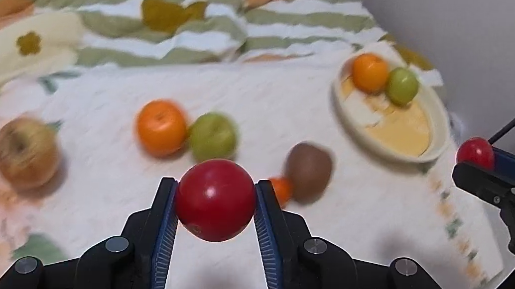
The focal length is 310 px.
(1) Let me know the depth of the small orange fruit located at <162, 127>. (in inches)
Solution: It's about 11.8 in away.
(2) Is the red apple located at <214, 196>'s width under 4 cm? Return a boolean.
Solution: true
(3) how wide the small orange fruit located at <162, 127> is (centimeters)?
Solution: Somewhere near 5.2 cm.
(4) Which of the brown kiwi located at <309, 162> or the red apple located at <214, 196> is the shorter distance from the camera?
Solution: The red apple, I think.
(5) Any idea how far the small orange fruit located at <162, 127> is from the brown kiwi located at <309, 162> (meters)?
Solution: 0.150 m or so.
